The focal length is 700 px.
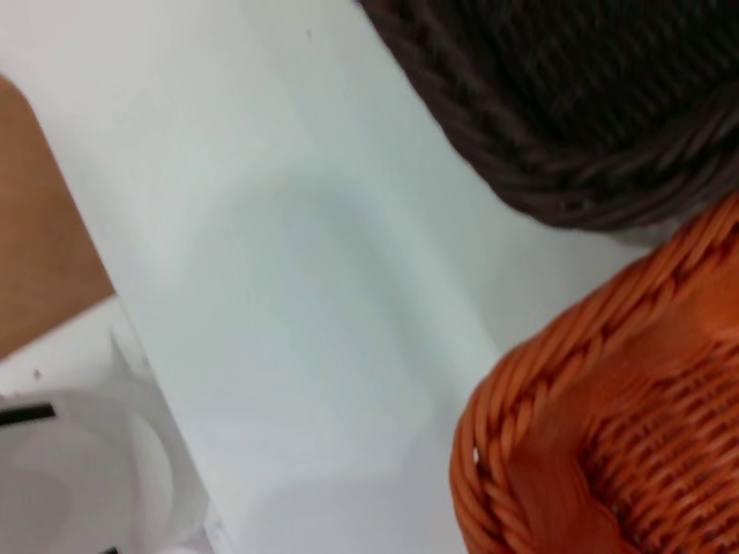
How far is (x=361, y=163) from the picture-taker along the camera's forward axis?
0.28 metres

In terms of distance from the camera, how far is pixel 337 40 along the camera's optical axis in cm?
28.2

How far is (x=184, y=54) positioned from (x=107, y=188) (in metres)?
0.06

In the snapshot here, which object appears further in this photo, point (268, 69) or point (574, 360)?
point (268, 69)

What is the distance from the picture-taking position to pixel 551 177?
0.17 metres

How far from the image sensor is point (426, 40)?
0.594 ft

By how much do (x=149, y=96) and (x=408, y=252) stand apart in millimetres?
129

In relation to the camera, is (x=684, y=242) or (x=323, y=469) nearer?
(x=684, y=242)

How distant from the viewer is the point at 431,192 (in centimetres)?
26.9

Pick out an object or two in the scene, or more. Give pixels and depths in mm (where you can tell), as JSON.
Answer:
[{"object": "floor", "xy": [35, 231]}, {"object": "orange basket", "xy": [601, 439], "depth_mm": 241}, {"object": "brown basket", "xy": [577, 127], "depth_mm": 253}]

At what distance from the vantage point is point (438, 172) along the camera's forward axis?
0.883 feet

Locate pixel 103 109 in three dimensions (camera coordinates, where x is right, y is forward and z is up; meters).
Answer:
(-0.116, 0.298, 0.072)

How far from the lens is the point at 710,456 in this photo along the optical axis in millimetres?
234

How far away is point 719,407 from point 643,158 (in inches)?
4.35

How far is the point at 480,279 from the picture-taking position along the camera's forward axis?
0.26 metres

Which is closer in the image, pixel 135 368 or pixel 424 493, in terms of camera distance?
pixel 424 493

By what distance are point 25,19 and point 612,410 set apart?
11.50 inches

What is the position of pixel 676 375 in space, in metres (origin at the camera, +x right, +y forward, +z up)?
(0.101, 0.238, -0.033)
